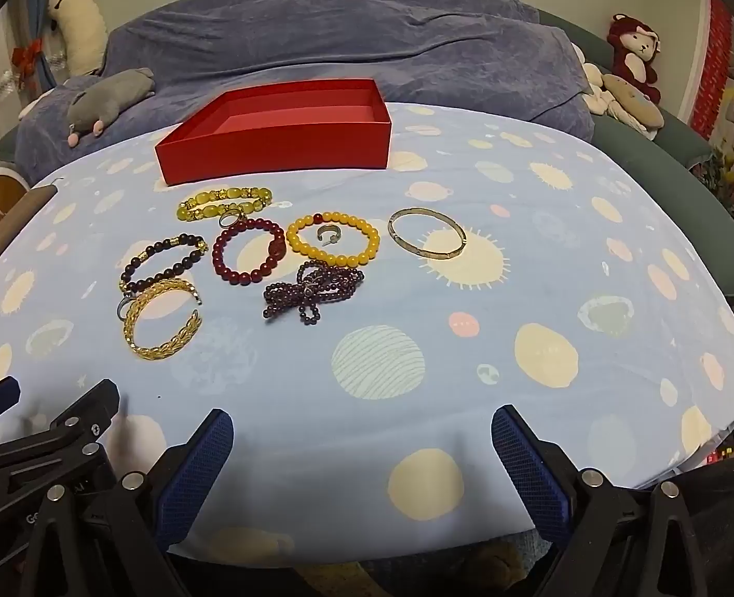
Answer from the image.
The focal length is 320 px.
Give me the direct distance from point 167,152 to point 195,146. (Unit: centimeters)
3.4 cm.
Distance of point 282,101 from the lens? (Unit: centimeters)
43.1 cm.
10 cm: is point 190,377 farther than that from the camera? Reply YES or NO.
YES.
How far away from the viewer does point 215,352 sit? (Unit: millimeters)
165 mm.
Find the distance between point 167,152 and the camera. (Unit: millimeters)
258 mm.
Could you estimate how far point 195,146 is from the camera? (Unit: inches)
10.2 in.
